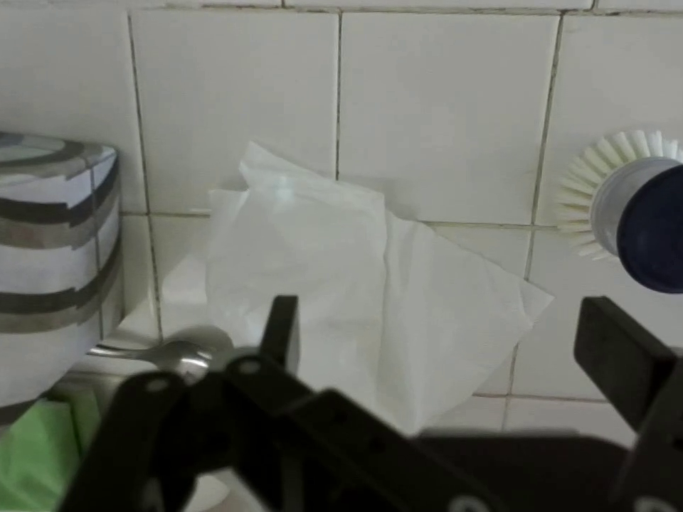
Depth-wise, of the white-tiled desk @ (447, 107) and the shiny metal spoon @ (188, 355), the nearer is the white-tiled desk.
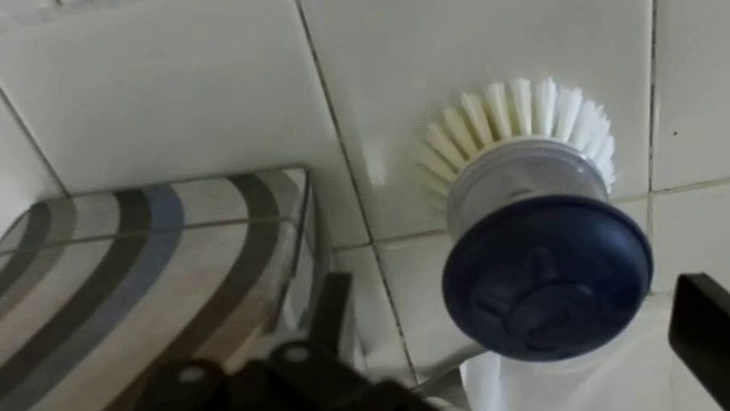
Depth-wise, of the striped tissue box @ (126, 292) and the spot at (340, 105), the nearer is the striped tissue box @ (126, 292).
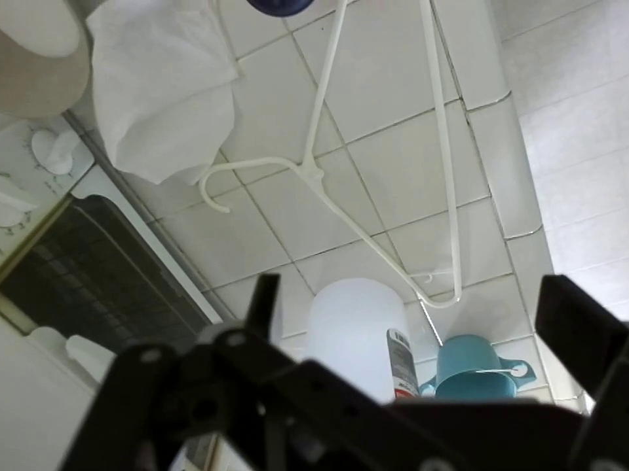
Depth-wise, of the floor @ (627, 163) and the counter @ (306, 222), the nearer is the counter.
